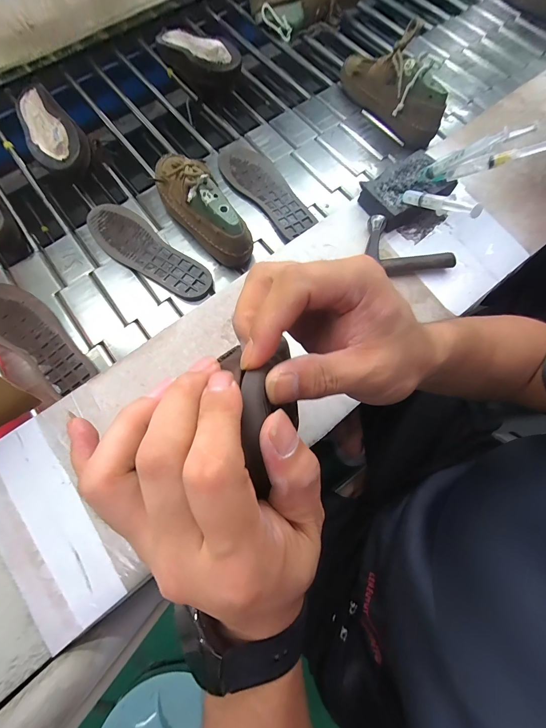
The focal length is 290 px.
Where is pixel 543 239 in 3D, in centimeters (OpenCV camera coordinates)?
(42.6, -19.5, 47.3)

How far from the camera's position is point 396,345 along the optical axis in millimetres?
160

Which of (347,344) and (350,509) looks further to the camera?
(350,509)

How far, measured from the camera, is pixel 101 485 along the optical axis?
0.112 meters

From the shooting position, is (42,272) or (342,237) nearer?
(342,237)

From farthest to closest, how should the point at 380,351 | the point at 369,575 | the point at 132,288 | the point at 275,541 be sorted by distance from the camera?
the point at 132,288 > the point at 369,575 > the point at 380,351 > the point at 275,541

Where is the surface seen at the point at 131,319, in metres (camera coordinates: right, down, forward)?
(-0.234, -0.072, 0.484)

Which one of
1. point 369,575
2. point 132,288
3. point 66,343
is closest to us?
point 369,575

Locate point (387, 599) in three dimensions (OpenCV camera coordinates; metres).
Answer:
(0.122, 0.253, 0.310)

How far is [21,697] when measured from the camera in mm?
246

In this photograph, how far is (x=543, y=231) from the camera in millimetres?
477

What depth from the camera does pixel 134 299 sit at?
49.8 centimetres

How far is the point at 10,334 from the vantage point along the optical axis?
0.463 meters

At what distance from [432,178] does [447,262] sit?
0.131m

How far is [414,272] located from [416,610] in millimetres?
403

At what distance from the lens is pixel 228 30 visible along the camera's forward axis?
2.435 feet

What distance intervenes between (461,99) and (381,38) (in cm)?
25.5

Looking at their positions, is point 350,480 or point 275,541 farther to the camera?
point 350,480

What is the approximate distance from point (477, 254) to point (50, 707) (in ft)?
2.399

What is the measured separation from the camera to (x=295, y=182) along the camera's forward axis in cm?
56.9

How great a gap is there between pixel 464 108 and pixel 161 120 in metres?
0.812

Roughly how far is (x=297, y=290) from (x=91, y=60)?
0.957m

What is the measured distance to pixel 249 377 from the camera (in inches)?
5.59
